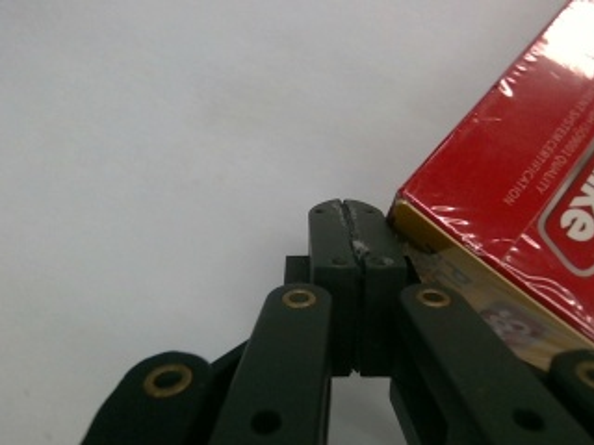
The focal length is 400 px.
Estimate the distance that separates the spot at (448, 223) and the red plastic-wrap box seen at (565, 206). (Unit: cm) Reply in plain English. The real-world distance between the spot at (448, 223) and the red plastic-wrap box seen at (565, 206) is approximately 2.9 centimetres.
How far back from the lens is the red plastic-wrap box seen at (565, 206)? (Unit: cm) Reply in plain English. From the lens, the red plastic-wrap box seen at (565, 206) is about 9.1 centimetres away.
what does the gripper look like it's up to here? It's right up against a shiny wrapped box with its jaws closed, possibly pushing it or about to handle it.
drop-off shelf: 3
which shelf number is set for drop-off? The drop-off is set to shelf 3.
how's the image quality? a bit soft and grainy, with some glare
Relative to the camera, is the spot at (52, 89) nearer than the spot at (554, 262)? no
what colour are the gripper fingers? The gripper fingers are black or very dark.
